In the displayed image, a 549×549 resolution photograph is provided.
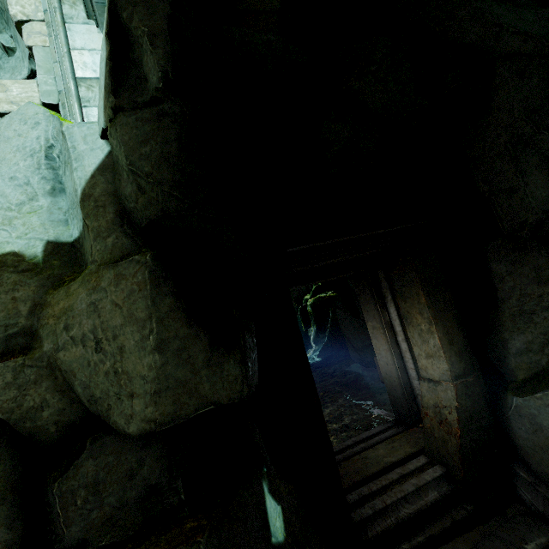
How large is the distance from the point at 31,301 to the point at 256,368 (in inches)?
94.1

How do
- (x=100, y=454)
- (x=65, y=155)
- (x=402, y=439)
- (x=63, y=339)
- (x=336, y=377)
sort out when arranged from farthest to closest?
(x=336, y=377) > (x=402, y=439) > (x=65, y=155) > (x=63, y=339) > (x=100, y=454)

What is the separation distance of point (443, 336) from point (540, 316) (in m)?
1.40

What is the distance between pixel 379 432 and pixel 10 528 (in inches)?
219

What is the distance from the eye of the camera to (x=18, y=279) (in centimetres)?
271

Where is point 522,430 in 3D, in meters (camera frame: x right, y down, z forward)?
(3.58, 2.24, 3.96)

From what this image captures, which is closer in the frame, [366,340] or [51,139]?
[51,139]

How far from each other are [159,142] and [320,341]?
15777 millimetres

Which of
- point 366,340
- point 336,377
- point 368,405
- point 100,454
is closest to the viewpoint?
point 100,454

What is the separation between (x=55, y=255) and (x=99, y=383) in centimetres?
152

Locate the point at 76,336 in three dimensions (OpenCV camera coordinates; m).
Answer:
(-1.76, 0.55, 2.45)

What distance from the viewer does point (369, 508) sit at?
3.71 m

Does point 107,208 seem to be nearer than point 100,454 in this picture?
No

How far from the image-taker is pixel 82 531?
212cm

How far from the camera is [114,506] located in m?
2.19

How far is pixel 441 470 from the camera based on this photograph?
404 centimetres

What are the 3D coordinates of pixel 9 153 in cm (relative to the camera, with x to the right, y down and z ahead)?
(-306, -141, 318)

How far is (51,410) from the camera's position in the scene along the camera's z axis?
2414mm

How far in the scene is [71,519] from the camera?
6.95 feet

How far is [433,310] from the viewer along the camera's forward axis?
14.0 feet

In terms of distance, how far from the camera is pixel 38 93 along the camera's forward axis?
11.3ft

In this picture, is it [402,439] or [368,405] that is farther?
[368,405]

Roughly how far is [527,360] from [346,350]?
9.36 metres
